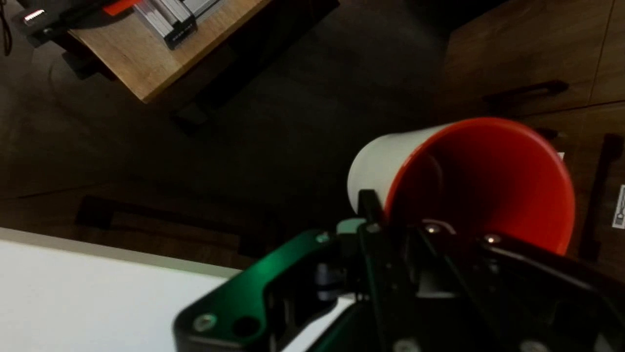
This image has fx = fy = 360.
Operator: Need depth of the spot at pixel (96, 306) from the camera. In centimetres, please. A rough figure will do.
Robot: 31
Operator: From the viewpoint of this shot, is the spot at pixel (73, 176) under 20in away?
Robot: No.
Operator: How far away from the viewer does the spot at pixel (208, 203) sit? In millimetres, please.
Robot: 1158
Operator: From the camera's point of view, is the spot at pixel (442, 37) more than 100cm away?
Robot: Yes.
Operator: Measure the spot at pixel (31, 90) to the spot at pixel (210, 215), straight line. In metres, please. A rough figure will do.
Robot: 0.62
